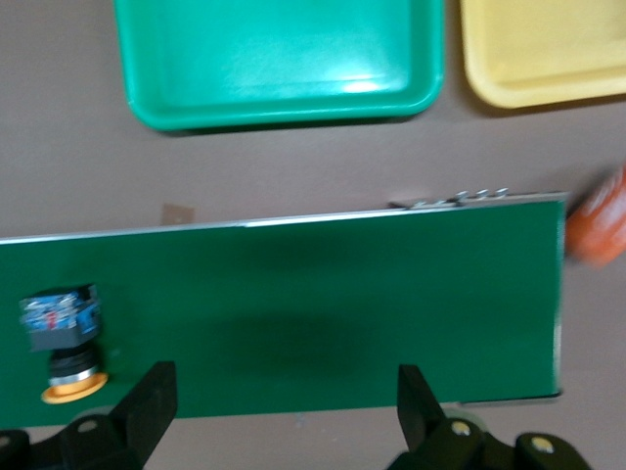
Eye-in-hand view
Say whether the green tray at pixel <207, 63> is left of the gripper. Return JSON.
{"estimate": true}
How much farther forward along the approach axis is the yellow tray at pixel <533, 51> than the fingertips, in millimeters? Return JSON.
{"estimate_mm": 167}
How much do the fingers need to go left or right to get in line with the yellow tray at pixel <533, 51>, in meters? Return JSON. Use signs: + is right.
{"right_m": 0.193}
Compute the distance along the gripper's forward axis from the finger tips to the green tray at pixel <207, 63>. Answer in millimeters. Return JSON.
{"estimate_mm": 177}
